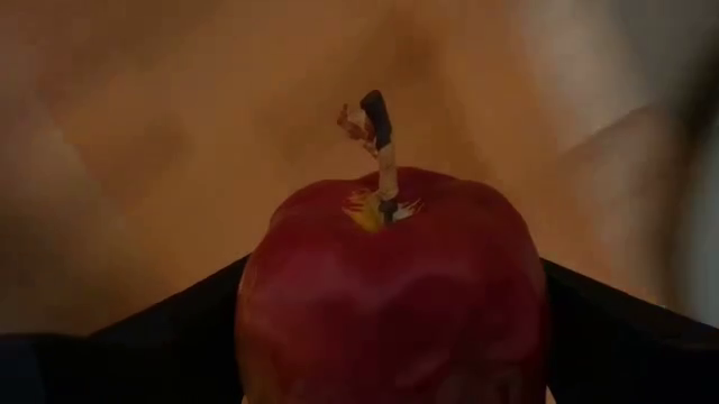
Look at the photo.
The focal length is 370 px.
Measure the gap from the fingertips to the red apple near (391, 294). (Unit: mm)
46
